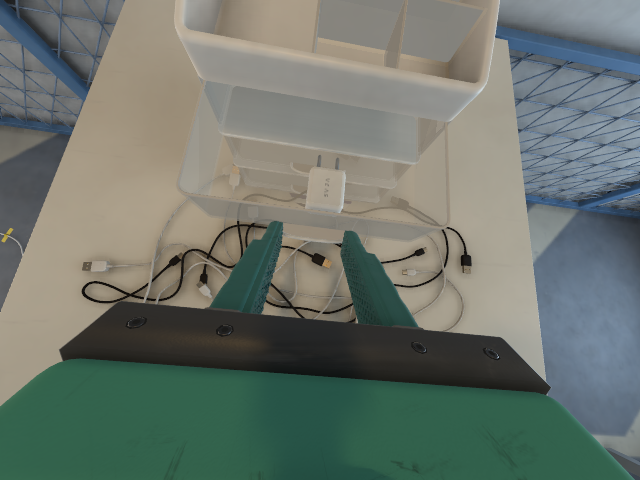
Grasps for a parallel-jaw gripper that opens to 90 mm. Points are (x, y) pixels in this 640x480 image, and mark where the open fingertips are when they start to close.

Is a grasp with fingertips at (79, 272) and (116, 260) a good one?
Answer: No

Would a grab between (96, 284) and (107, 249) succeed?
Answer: Yes

